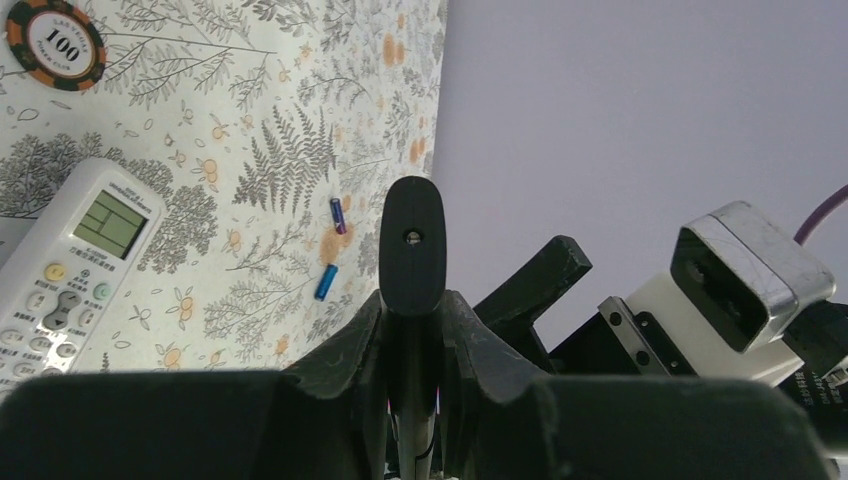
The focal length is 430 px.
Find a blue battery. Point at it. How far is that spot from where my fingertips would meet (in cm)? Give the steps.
Where the fingertips would meet: pixel (419, 298), depth ≈ 14.9 cm
Blue battery: pixel (331, 270), depth ≈ 47.8 cm
Ahead = object depth − fingertip depth = 47.8 − 14.9 = 32.9 cm
Right of the fingertips ≈ -10.3 cm
Down from the fingertips ≈ 1.0 cm
Distance = √(ahead² + right² + down²) = √(32.9² + (-10.3)² + 1.0²) = 34.5 cm
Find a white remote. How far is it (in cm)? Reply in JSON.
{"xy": [66, 269], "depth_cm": 19.6}
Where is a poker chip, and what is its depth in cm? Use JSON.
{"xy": [54, 39], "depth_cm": 19.5}
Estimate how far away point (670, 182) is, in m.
0.719
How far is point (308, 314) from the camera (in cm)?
45.6
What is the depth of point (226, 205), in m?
0.317
